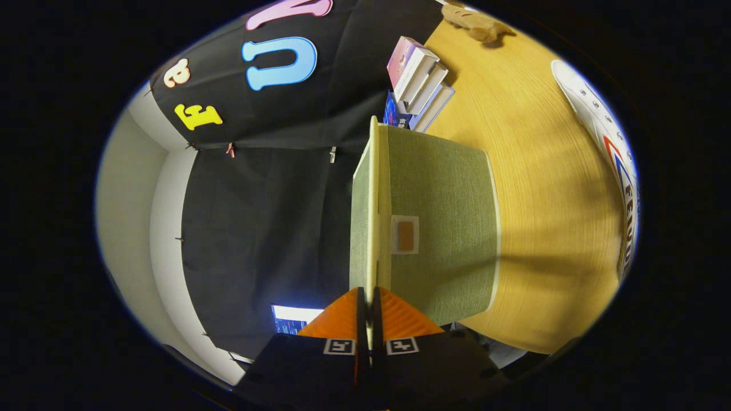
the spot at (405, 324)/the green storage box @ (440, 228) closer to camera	spot at (405, 324)
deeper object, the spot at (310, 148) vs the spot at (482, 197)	spot at (310, 148)
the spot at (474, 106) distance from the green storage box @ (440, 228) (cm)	27.6
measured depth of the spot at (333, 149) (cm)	103.6
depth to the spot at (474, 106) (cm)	25.1
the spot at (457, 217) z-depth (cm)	19.9
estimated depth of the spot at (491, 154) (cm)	23.7
